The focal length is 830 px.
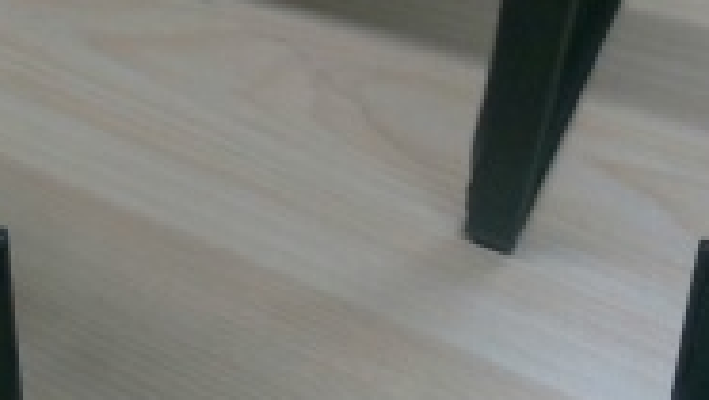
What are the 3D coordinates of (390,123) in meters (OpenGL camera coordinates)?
(0.008, 0.018, -0.195)

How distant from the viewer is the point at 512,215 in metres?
0.17

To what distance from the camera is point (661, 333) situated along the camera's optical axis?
15.9 centimetres

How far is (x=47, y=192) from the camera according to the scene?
0.18 m

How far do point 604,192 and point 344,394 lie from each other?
0.238 feet

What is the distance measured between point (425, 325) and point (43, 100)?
11.1cm

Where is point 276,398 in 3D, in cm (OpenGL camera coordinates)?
(-1.4, -3.6, -14.8)

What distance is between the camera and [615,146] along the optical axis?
190mm

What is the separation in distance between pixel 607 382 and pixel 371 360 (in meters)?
0.04

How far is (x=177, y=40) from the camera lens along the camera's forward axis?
0.22 m

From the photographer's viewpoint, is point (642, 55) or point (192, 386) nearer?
point (192, 386)

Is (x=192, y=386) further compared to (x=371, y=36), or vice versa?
(x=371, y=36)

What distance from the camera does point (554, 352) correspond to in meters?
0.16

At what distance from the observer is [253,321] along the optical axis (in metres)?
0.16

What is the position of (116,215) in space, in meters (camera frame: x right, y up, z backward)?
(-0.052, -0.003, -0.176)

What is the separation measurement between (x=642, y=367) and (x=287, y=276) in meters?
0.07

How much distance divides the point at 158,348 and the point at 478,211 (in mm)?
68

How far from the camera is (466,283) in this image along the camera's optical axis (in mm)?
166

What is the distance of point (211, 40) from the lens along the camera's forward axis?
0.710 ft

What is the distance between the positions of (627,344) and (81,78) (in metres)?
0.14

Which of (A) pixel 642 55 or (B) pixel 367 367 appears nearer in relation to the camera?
(B) pixel 367 367
